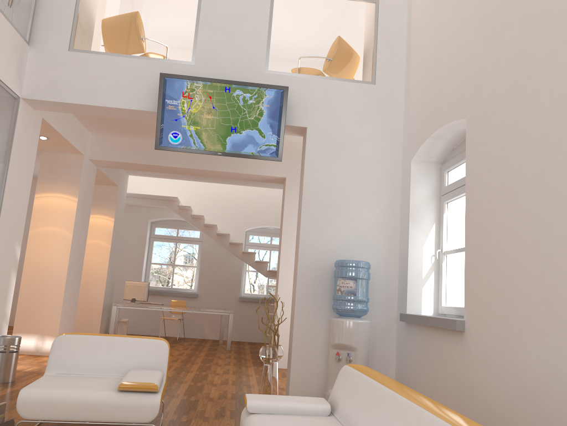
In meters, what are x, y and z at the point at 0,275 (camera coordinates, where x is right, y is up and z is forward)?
(-3.02, -0.67, 5.24)

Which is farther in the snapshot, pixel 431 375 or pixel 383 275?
pixel 383 275

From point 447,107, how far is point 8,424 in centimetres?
425

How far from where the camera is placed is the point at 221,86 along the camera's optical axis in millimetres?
5314

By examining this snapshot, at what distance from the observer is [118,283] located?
11.3 meters

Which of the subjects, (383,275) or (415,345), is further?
(383,275)

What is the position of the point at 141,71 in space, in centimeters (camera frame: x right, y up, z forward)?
(-160, 159, 552)

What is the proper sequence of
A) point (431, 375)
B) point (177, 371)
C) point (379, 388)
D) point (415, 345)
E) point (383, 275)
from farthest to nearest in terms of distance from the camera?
point (177, 371)
point (383, 275)
point (415, 345)
point (431, 375)
point (379, 388)

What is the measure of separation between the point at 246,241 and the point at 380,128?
22.6ft

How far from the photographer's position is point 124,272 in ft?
37.2

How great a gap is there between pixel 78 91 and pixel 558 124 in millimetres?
4708

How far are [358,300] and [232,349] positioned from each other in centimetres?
527

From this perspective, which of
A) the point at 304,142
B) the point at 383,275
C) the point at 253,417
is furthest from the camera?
the point at 304,142

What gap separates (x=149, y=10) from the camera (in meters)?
5.67

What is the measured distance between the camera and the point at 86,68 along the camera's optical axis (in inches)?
215

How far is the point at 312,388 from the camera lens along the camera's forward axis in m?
5.13

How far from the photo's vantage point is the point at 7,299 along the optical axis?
5443 millimetres

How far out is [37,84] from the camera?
17.7 ft

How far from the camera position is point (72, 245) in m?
7.37

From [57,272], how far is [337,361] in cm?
460

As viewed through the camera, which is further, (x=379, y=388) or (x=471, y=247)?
(x=471, y=247)

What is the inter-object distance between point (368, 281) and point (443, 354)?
1.15 m

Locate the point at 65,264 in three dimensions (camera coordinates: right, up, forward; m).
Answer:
(-3.23, -0.76, 7.27)
